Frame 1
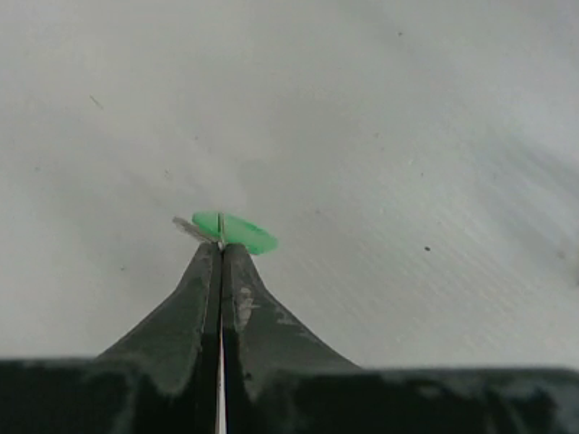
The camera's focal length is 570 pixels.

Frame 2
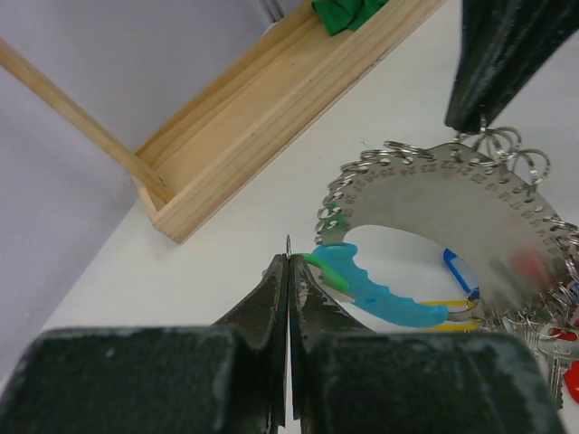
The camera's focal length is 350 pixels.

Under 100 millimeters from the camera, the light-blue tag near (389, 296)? Nope.
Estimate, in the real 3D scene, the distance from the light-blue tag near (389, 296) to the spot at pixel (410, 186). 87 millimeters.
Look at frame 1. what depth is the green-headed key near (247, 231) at 226 millimeters.
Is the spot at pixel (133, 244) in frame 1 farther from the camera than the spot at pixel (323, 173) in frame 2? Nope.
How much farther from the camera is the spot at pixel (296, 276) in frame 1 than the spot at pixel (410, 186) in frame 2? 69 millimeters.
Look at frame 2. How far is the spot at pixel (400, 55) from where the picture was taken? 480 millimeters.
